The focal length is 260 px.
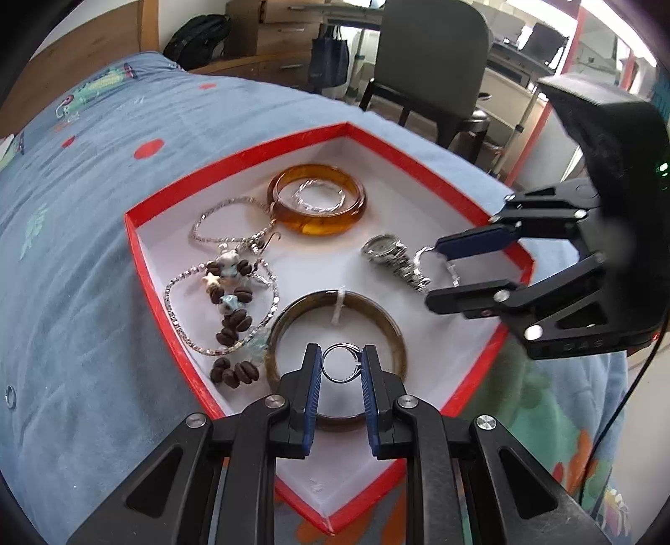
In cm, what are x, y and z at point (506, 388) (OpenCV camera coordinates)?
(10.4, 6.4, 12.8)

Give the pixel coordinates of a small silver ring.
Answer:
(340, 364)

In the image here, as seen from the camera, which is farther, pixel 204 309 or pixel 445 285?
pixel 445 285

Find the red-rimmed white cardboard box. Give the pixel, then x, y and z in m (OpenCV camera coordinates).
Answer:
[238, 157], at (-0.074, -0.093, 0.160)

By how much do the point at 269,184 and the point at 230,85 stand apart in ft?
1.39

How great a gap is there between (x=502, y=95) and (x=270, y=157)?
141.6 cm

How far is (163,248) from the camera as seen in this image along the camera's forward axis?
15.2 centimetres

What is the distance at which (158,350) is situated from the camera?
0.11 metres

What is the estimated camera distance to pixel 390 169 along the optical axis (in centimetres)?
20.1

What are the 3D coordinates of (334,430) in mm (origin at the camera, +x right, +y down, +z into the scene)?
(-3, 70, 112)

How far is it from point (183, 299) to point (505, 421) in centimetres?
20.8

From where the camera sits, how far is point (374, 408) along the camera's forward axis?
0.08 m

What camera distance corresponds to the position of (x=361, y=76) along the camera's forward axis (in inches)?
50.54

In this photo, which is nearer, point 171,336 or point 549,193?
point 171,336

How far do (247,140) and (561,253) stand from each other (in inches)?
14.38

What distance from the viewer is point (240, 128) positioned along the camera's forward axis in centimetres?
24.1

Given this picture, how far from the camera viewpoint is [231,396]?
0.11 m

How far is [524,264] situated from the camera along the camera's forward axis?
0.15 meters

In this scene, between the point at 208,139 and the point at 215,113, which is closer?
the point at 208,139
